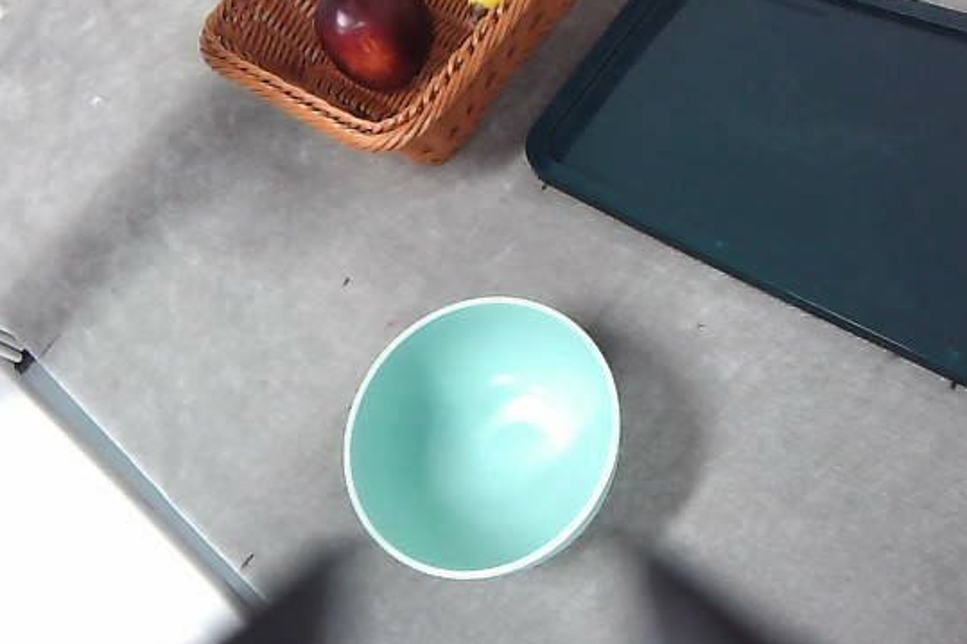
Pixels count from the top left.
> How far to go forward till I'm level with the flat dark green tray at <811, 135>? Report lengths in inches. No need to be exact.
12 inches
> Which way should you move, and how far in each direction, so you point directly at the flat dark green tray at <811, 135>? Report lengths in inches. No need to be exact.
6 inches to the right and 1 inch up
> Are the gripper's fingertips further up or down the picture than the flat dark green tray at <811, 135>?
down
